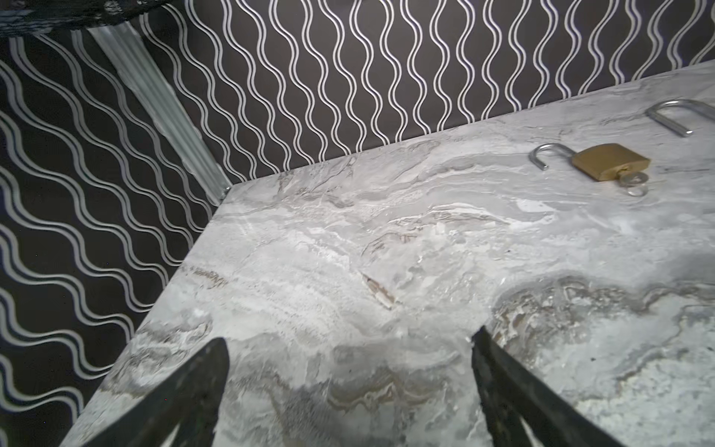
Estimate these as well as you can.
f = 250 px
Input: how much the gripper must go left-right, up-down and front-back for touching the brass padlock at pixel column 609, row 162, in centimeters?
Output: The move is 27.5 cm right, 1.1 cm up and 19.1 cm forward.
